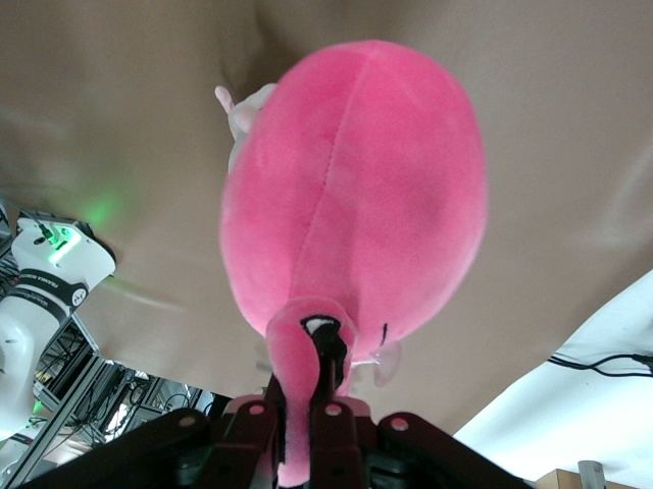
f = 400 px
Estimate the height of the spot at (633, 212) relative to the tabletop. 0.0 cm
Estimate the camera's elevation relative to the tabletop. 45.4 cm
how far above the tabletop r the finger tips 39.4 cm
